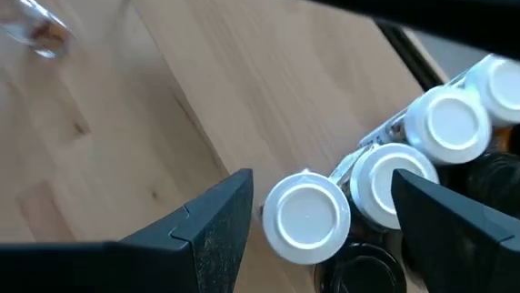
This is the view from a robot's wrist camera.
If a gripper meant to grasp the leftmost of the white-lidded jar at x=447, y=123 or the white lid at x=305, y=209 in the image slipped onto the other one, which did it end up grasping?
A: the white-lidded jar B: the white lid
A: the white-lidded jar
True or false: from the camera, it is false that the white lid is left of the white-lidded jar?
A: true B: false
B: false
